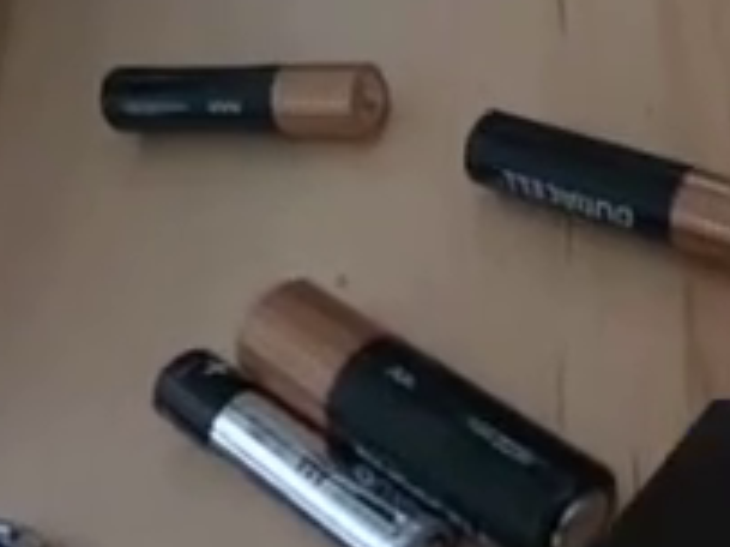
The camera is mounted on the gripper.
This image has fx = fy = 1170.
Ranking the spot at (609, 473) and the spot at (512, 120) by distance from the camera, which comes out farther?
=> spot at (512, 120)
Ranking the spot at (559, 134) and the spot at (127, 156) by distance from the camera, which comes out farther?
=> spot at (127, 156)
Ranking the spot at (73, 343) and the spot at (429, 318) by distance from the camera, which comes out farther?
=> spot at (73, 343)
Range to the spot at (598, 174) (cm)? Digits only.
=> 14
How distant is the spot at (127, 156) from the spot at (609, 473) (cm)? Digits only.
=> 10
